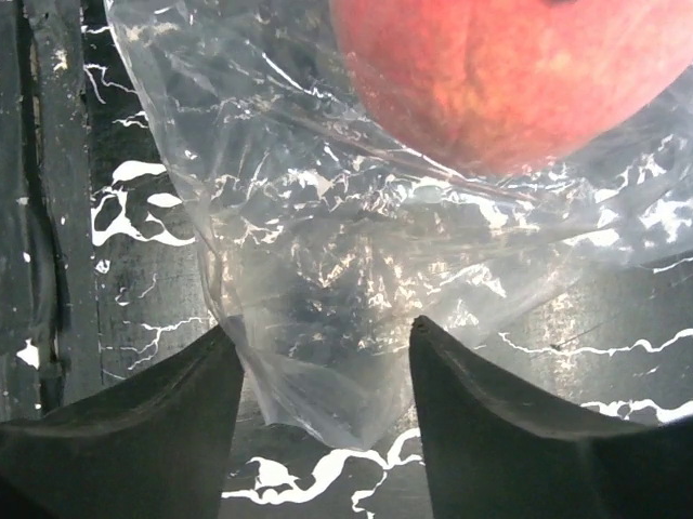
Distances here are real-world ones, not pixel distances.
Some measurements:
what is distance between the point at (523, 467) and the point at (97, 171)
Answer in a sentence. The direct distance between the point at (523, 467) and the point at (97, 171) works out to 21.8 centimeters.
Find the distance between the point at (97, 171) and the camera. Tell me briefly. The depth of the point at (97, 171) is 21.6 centimeters.
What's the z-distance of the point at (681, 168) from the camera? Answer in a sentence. Along the camera's viewing axis, the point at (681, 168) is 22.9 centimeters out.
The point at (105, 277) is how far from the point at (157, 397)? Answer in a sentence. Measured point to point, the point at (157, 397) and the point at (105, 277) are 15.9 centimeters apart.
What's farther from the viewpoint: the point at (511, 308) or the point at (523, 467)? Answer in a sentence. Between the point at (523, 467) and the point at (511, 308), the one that lies farther from the camera is the point at (511, 308).
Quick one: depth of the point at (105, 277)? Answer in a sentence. In this image, the depth of the point at (105, 277) is roughly 21.8 centimeters.
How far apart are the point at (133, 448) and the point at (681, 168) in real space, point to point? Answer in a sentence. In the real scene, the point at (133, 448) and the point at (681, 168) are separated by 26.1 centimeters, point to point.
